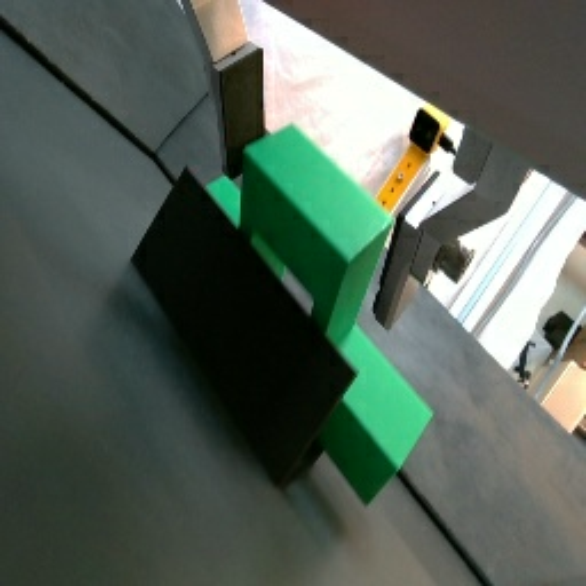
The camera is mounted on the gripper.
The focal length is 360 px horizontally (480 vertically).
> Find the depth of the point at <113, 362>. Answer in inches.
4.7 inches
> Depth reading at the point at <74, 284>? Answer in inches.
5.2 inches
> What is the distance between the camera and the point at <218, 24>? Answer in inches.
5.1 inches
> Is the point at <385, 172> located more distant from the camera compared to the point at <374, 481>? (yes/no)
yes
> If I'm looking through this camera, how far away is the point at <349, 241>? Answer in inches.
5.3 inches
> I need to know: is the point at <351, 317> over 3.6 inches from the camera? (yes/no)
yes
